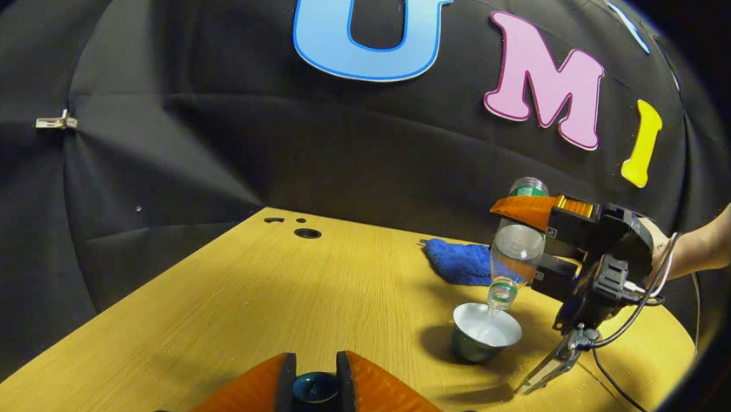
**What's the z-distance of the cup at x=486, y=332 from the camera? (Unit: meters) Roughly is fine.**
0.26

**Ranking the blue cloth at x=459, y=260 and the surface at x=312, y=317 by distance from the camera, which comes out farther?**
blue cloth at x=459, y=260

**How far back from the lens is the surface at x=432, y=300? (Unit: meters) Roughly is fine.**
0.39

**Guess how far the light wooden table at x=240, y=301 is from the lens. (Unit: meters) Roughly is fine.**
0.28

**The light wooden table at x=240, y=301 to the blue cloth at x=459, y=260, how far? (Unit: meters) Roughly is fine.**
0.38

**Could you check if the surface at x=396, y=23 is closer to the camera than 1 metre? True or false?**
True

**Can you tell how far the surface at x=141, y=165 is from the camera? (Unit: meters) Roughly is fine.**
0.49

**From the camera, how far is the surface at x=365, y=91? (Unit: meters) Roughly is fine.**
0.54

